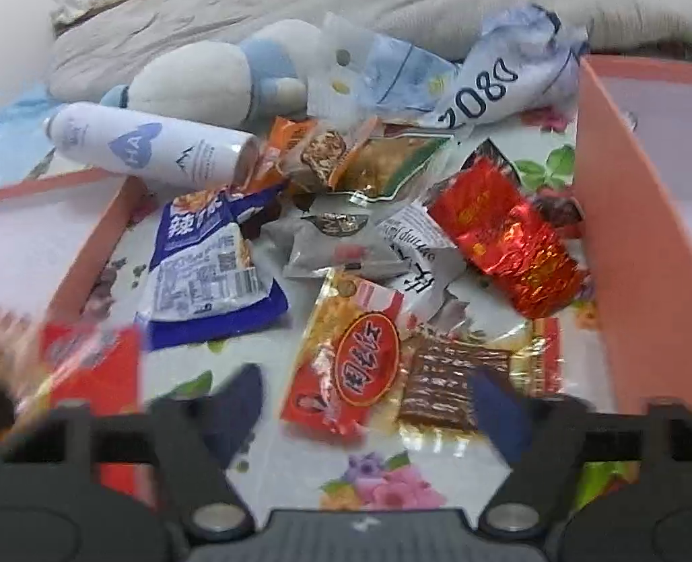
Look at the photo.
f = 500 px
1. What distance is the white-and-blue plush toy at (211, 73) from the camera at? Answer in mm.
approximately 431 millimetres
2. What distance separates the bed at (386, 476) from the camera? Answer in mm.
approximately 230 millimetres
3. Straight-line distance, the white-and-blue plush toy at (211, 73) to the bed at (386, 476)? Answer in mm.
approximately 382 millimetres
